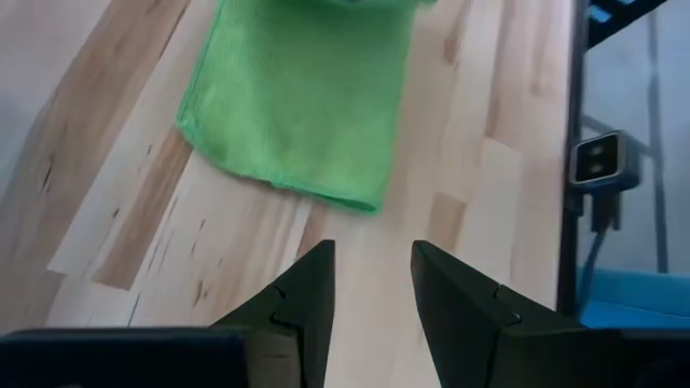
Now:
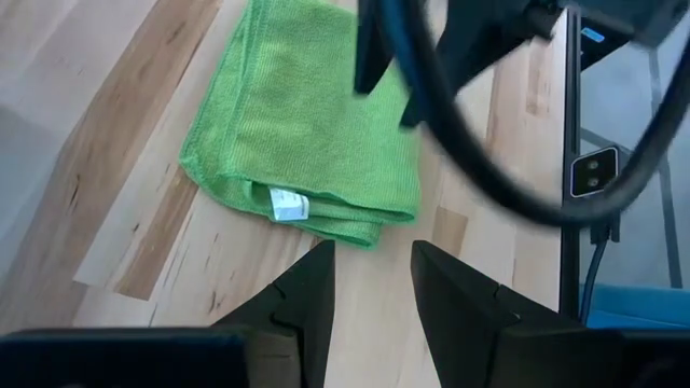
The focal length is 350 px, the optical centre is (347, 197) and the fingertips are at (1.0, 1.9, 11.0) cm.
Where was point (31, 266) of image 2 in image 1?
[0, 255]
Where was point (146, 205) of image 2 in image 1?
[126, 188]
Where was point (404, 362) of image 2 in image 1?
[400, 353]
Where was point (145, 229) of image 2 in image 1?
[125, 214]
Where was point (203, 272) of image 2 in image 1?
[189, 258]
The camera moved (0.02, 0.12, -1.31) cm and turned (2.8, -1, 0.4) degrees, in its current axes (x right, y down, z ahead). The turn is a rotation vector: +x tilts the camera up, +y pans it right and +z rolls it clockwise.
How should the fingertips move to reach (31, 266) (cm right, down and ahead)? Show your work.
In image 1: (0, 255)
Lens distortion: small
Without the rotation = (0, 255) rotated by (-2.8, 1, -0.4) degrees = (9, 274)
Shift in x = 9 - 31 = -22 px
Pixels from centre = 9 - 347 = -338 px
Depth = (focal length * move right - pixels from centre * move ahead) / shift = (350 * 0.02 - (-338) * (-1.31)) / (-22) = (7 - 442.78) / (-22) = -435.78 / (-22) = 19.8 cm
Right of the camera ~ -18.1 cm
Down from the camera ~ 4.0 cm
From the fingertips = (right, down, depth) - fingertips = (-18.1, 4.0, 19.8) - (1.0, 1.9, 11.0) = (-19.1, 2.1, 8.8) cm
Would the fingertips close on that exact spot? no
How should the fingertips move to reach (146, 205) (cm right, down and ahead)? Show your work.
In image 1: (126, 188)
Lens distortion: small
Without the rotation = (126, 188) rotated by (-2.8, 1, -0.4) degrees = (134, 207)
Shift in x = 134 - 146 = -12 px
Pixels from centre = 134 - 347 = -213 px
Depth = (focal length * move right - pixels from centre * move ahead) / shift = (350 * 0.02 - (-213) * (-1.31)) / (-12) = (7 - 279.03) / (-12) = -272.03 / (-12) = 22.7 cm
Right of the camera ~ -13.2 cm
Down from the camera ~ 0.5 cm
From the fingertips = (right, down, depth) - fingertips = (-13.2, 0.5, 22.7) - (1.0, 1.9, 11.0) = (-14.2, -1.4, 11.7) cm
Would the fingertips close on that exact spot? no
